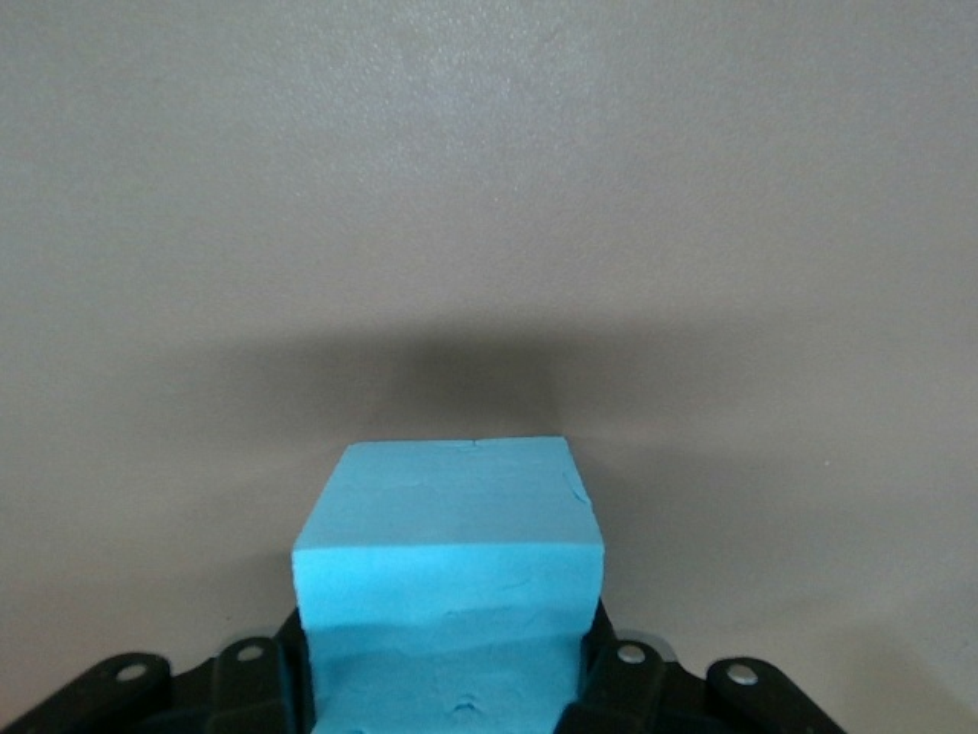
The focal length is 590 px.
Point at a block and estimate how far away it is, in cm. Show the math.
Pixel: (450, 557)
Opposite edges: (295, 585), (599, 585)
Size in the image = 599 - 295 = 304 px
Actual size ≈ 6.0 cm
Depth = focal length × actual size / size in the image = 590 × 6.0 / 304 = 11.6 cm
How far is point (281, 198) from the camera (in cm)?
15.3
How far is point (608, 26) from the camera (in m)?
0.145
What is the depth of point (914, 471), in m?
0.178
